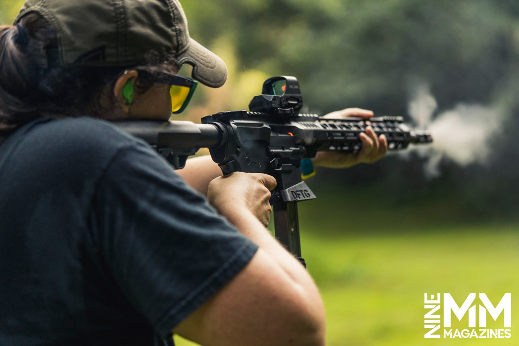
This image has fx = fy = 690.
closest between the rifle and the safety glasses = safety glasses
